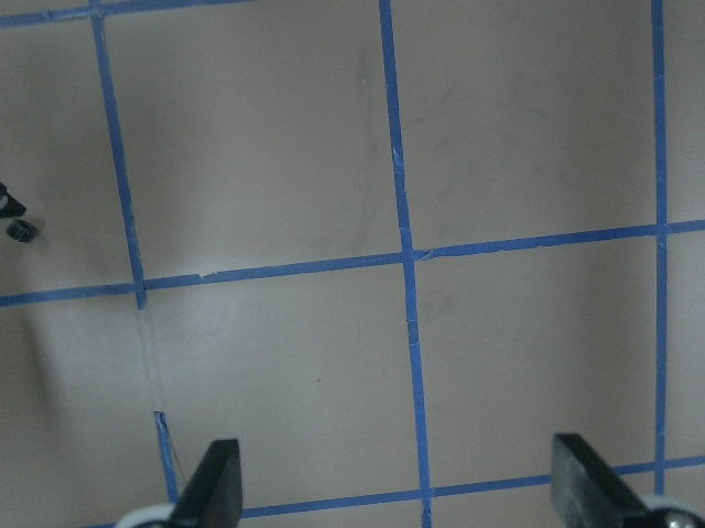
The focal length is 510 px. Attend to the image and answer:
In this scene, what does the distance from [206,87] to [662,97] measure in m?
0.404

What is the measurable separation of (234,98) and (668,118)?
38.8cm

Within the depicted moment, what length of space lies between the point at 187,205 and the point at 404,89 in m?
0.217

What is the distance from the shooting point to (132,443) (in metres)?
0.491

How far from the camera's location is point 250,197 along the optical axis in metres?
0.458

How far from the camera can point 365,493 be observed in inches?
20.00

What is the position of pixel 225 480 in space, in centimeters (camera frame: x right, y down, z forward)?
(-3.3, 5.5, 12.9)

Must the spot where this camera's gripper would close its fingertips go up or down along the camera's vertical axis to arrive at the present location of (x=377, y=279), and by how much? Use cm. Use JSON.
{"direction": "up", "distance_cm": 4.3}

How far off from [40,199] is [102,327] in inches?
4.96

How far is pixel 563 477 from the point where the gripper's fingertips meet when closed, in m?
0.050

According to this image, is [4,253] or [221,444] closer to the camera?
[221,444]

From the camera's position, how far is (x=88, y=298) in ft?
1.533

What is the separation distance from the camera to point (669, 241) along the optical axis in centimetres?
47.8

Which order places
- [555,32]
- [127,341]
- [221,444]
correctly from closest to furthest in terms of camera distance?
1. [221,444]
2. [555,32]
3. [127,341]

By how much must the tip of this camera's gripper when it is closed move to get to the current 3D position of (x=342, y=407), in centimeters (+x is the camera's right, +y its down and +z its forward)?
(-2.4, 8.1, 33.3)

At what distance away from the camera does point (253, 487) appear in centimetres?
50.3

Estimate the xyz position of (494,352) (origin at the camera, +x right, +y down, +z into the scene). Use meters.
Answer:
(0.133, 0.085, 0.489)

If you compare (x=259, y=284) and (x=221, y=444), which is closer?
(x=221, y=444)

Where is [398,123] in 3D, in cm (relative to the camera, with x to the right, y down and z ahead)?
(3.8, -12.4, 45.3)

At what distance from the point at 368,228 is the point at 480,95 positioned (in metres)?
0.153

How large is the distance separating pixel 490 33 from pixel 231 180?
0.852 feet

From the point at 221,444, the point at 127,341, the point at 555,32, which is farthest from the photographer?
the point at 127,341

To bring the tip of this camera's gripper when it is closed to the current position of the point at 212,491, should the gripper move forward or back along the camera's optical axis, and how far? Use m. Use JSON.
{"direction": "back", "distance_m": 0.043}

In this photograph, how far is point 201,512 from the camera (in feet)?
0.360

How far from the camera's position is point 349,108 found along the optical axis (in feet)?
1.473

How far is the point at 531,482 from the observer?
513 mm

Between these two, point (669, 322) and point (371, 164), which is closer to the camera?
point (371, 164)
